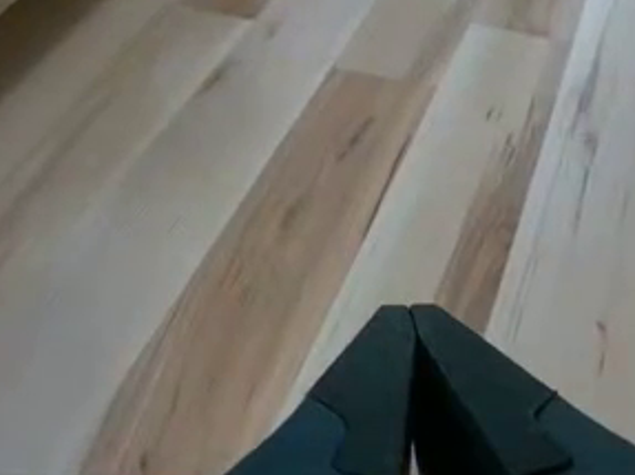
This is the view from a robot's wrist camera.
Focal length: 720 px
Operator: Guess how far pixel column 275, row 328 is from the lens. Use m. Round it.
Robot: 0.21 m
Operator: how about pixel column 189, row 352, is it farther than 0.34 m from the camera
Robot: Nope
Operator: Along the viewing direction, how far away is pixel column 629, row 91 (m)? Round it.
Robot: 0.27 m
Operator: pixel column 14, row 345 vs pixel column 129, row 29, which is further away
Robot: Pixel column 129, row 29
